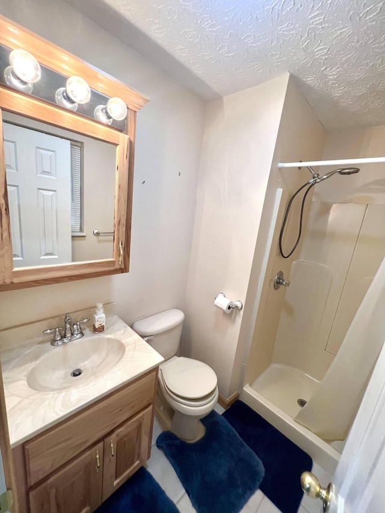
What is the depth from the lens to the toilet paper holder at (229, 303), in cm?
151.2
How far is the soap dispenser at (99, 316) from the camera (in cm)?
119.0
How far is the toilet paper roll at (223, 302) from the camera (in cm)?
152.4
